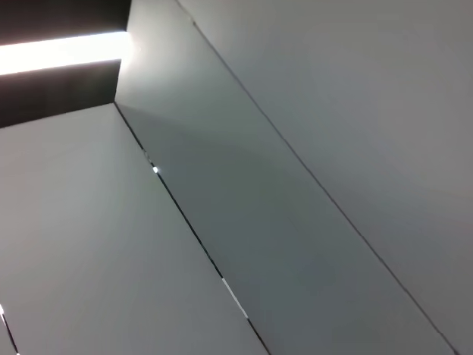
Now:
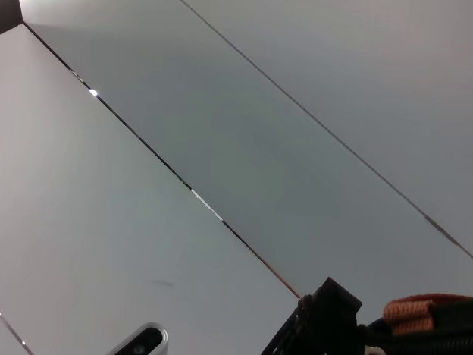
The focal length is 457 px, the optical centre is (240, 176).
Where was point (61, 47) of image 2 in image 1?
[140, 128]
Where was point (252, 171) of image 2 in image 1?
[288, 273]
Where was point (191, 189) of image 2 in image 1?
[222, 277]
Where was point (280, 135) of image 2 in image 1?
[323, 243]
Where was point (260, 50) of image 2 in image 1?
[322, 165]
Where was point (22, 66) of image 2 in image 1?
[102, 136]
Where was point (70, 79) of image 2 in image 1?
[139, 156]
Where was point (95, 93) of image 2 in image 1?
[157, 171]
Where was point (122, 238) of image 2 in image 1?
[149, 310]
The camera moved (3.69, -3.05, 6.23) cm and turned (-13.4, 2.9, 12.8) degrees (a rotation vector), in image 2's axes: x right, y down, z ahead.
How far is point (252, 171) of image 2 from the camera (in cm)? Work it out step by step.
Same point in image 1: (288, 273)
Lens distortion: small
With the camera's turn undone = (288, 273) rotated by (13.4, -2.9, -12.8) degrees = (272, 155)
Disparity in x = 272 − 252 = 20 px
Pixels from centre = 272 − 240 = 32 px
Depth = (focal length × move right − pixels from centre × move ahead) ÷ disparity = (457 × 3.69 − 32 × 6.23) ÷ 20 = (1686.33 − 199.36) ÷ 20 = 1486.97 ÷ 20 = 74.3 cm
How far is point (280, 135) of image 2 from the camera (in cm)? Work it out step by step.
Same point in image 1: (323, 243)
Lens distortion: small
With the camera's turn undone = (323, 243) rotated by (13.4, -2.9, -12.8) degrees = (300, 119)
Disparity in x = 300 − 280 = 20 px
Pixels from centre = 300 − 240 = 60 px
Depth = (focal length × move right − pixels from centre × move ahead) ÷ disparity = (457 × 3.69 − 60 × 6.23) ÷ 20 = (1686.33 − 373.8) ÷ 20 = 1312.53 ÷ 20 = 65.6 cm
